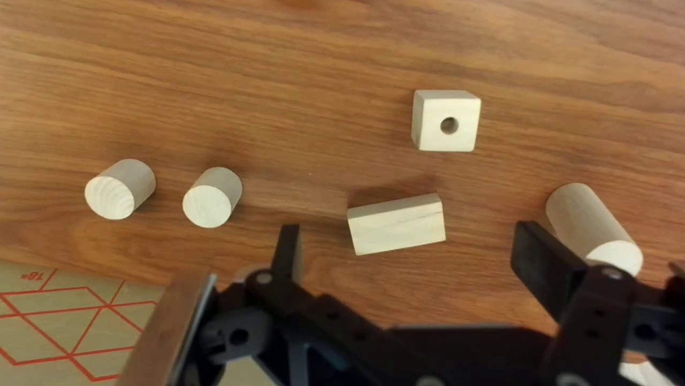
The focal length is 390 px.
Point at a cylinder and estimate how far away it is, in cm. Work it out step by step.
Location: (212, 196)
Opposite edges: (193, 222), (234, 173)
Span in pixels = √((234 − 193)² + (222 − 173)²) = 64 px
Physical span ≈ 4.0 cm
Depth = focal length × physical span ÷ span in pixels = 390 × 4.0 ÷ 64 = 24.4 cm
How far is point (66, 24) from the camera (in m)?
0.22
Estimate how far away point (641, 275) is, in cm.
29.2
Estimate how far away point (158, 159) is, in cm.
25.8
